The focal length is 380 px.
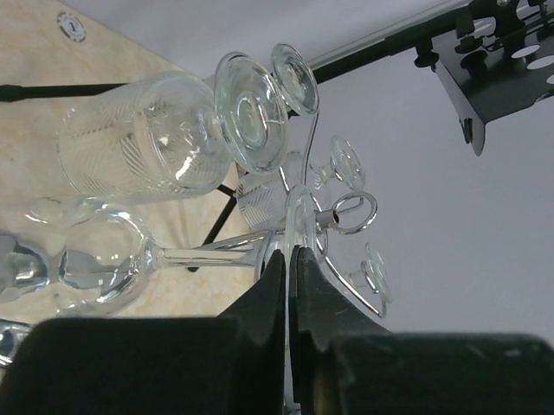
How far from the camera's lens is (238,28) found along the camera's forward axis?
666 mm

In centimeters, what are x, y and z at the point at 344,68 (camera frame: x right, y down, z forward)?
(8.2, -16.8, 44.7)

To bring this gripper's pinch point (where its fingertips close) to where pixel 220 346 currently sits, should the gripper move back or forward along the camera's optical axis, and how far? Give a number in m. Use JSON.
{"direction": "back", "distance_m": 0.116}

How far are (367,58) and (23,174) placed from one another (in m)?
0.41

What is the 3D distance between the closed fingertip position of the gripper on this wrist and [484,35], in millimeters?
377

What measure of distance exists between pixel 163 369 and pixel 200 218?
66.4cm

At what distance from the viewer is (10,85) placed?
437mm

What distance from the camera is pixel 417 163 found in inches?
28.77

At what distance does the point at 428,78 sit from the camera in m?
0.73

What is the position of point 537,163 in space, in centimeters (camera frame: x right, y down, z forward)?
(46.1, -7.7, 63.3)

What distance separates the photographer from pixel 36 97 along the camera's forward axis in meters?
0.43

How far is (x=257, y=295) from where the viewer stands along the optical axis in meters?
0.10

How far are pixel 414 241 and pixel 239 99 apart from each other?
63.2 cm

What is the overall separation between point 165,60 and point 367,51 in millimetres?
427

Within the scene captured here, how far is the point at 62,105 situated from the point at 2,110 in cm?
7.7

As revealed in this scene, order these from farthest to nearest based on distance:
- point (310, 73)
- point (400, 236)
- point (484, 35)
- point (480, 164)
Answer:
point (400, 236), point (480, 164), point (484, 35), point (310, 73)

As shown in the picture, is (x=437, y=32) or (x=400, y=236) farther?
(x=400, y=236)

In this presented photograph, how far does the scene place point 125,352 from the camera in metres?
0.03

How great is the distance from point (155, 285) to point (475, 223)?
1.860 ft

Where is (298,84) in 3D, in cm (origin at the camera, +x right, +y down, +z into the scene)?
(1.6, -8.9, 27.1)

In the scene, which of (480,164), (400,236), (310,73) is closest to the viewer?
(310,73)

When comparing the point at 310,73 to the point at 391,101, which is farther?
the point at 391,101

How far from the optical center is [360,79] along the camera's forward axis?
0.79 meters

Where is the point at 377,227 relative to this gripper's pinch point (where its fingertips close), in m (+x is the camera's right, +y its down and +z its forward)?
(0.202, 0.023, 0.615)

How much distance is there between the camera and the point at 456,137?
69.8 cm

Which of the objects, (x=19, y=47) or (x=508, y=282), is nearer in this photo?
(x=19, y=47)

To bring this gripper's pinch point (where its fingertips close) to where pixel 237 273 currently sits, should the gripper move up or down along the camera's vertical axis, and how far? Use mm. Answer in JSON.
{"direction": "down", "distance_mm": 111}
